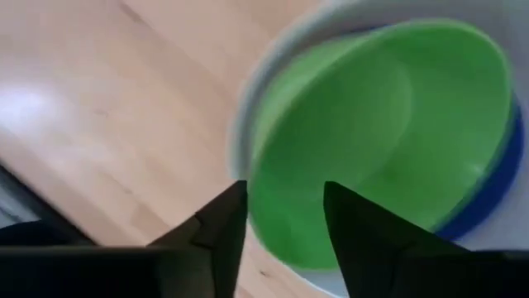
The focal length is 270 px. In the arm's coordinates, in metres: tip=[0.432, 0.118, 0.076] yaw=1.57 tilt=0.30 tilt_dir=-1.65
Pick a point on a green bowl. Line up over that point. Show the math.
Green bowl: pixel (380, 124)
Where the gripper would land: (306, 155)
Offset right in the picture: about 0.039 m
Offset up in the picture: about 0.015 m
Picture right, in the arm's axes = (cos(yaw), sin(yaw)) = (cos(1.57), sin(1.57)) = (0.001, 1.000)
Picture up, in the arm's axes = (-sin(yaw), cos(yaw)) = (-1.000, 0.001)
Move = offset right * picture right + offset up * picture up = 0.039 * (0.001, 1.000) + 0.015 * (-1.000, 0.001) = (-0.015, 0.039) m
Target = tip + move = (0.432, 0.118) + (-0.015, 0.039) = (0.417, 0.157) m
Distance to move = sqrt((-0.015)^2 + 0.039^2) = 0.042 m
Lined up before the move (within 0.02 m)? 0.042 >= 0.02, so no
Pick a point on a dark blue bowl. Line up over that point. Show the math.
Dark blue bowl: pixel (496, 199)
Where the gripper would land: (306, 155)
Offset right in the picture: about 0.111 m
Offset up in the picture: about -0.028 m
Picture right, in the arm's axes = (cos(yaw), sin(yaw)) = (cos(1.57), sin(1.57)) = (0.001, 1.000)
Picture up, in the arm's axes = (-sin(yaw), cos(yaw)) = (-1.000, 0.001)
Move = offset right * picture right + offset up * picture up = 0.111 * (0.001, 1.000) + (-0.028) * (-1.000, 0.001) = (0.028, 0.111) m
Target = tip + move = (0.432, 0.118) + (0.028, 0.111) = (0.460, 0.229) m
Distance to move = sqrt(0.028^2 + 0.111^2) = 0.114 m
Lined up before the move (within 0.02 m)? 0.114 >= 0.02, so no
